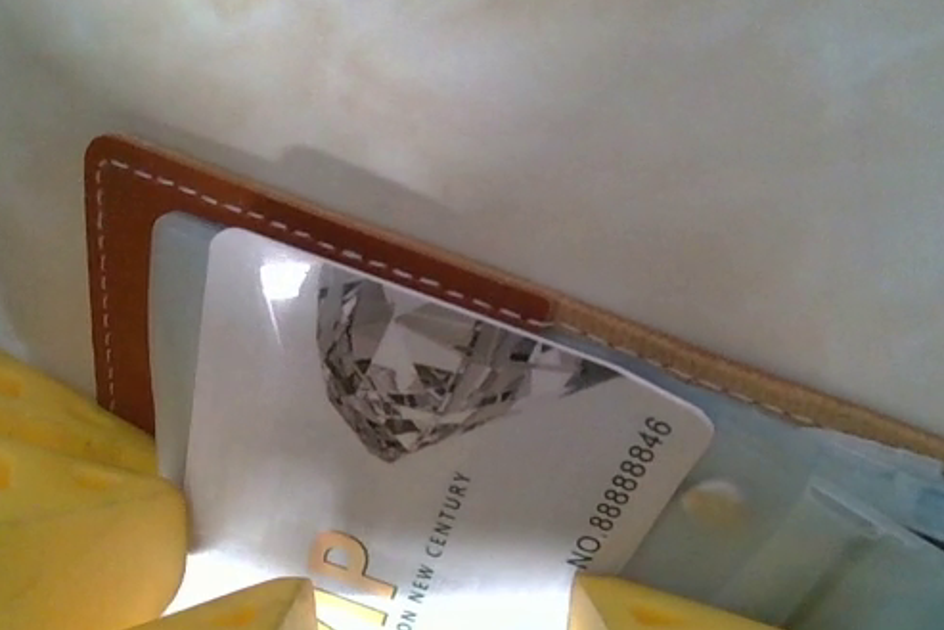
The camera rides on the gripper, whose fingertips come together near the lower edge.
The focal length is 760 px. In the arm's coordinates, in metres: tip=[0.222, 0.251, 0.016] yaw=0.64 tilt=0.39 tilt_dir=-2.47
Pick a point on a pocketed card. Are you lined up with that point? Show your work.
Pocketed card: at (427, 458)
Going straight down, the gripper lands at: (457, 586)
Error right in the image ≈ -0.003 m
Error up in the image ≈ 0.019 m
Image right, in the arm's axes = (cos(yaw), sin(yaw)) = (cos(0.64), sin(0.64)) = (0.802, 0.597)
Image up, in the arm's axes = (-sin(yaw), cos(yaw)) = (-0.597, 0.802)
Move = error right * image right + error up * image up = -0.003 * (0.802, 0.597) + 0.019 * (-0.597, 0.802) = (-0.014, 0.013) m
New position = tip + move = (0.222, 0.251) + (-0.014, 0.013) = (0.208, 0.264) m
Distance to move = sqrt((-0.014)^2 + 0.013^2) = 0.019 m
Lined up (within 0.02 m)? 0.019 < 0.02, so yes
